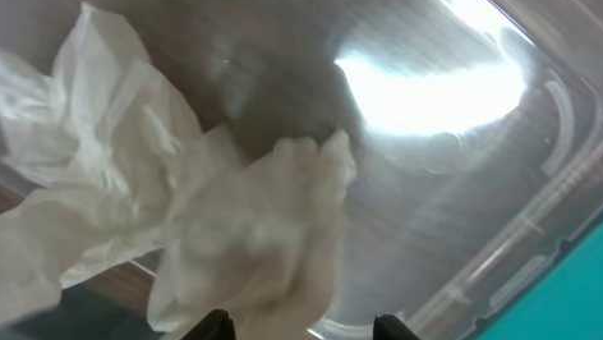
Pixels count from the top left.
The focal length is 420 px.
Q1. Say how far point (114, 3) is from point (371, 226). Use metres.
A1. Going straight from point (114, 3) to point (371, 226) covers 0.140 metres.

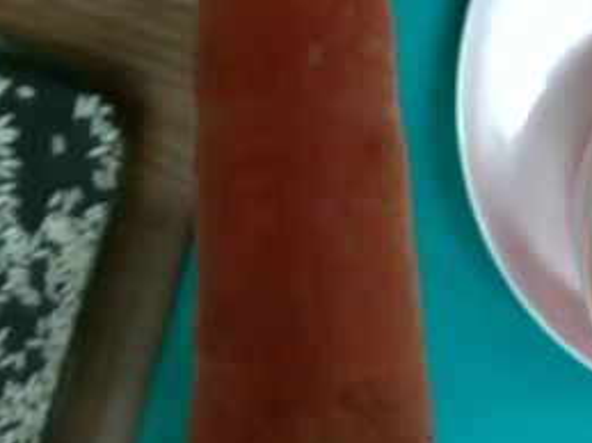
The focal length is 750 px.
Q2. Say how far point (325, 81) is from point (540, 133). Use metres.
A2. Going straight from point (325, 81) to point (540, 133) covers 0.146 metres.

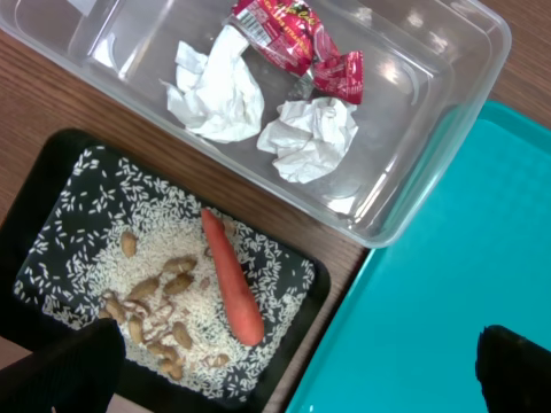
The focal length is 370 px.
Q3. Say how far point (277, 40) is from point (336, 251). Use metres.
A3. Going straight from point (277, 40) to point (336, 251) covers 0.197 metres.

